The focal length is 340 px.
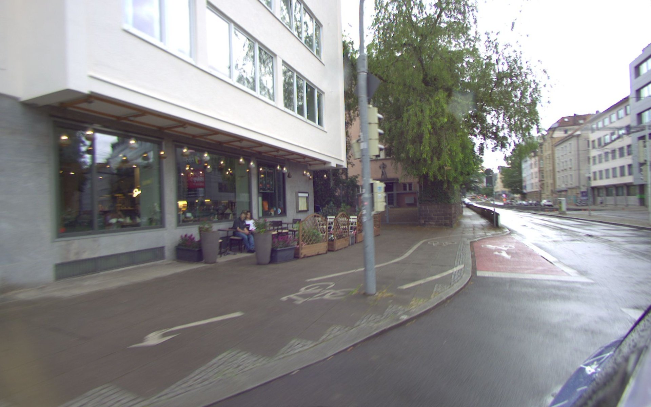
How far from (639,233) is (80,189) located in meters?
25.7

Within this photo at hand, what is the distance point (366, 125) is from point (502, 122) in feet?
61.9

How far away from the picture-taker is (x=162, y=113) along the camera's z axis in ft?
23.6

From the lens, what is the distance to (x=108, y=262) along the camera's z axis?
7197mm

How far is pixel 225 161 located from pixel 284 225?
3.69 metres

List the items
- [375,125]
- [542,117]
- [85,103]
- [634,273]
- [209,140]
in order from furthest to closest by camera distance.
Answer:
1. [542,117]
2. [209,140]
3. [634,273]
4. [85,103]
5. [375,125]

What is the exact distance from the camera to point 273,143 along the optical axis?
1118cm

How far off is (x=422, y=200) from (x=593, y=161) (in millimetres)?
68291

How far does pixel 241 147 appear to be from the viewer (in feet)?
36.9

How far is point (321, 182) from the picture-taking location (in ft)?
76.9

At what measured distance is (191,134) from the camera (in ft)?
30.1

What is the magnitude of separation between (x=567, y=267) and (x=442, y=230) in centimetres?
946

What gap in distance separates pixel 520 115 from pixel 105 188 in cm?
2219

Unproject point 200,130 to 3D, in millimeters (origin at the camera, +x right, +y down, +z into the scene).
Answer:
(-3162, -1753, 8833)

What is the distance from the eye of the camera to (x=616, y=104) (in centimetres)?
5601

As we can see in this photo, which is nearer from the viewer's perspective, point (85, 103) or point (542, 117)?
point (85, 103)

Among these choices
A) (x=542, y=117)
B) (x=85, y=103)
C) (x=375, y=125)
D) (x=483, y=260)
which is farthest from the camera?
(x=542, y=117)

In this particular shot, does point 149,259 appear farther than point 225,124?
No

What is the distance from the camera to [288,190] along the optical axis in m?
14.8

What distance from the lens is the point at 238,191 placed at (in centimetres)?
1231

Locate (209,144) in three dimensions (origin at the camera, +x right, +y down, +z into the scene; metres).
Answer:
(-3.38, -1.61, 10.15)

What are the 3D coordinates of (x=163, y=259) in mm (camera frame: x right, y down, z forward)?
(-3950, 1450, 8428)

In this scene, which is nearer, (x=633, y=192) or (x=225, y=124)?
(x=225, y=124)
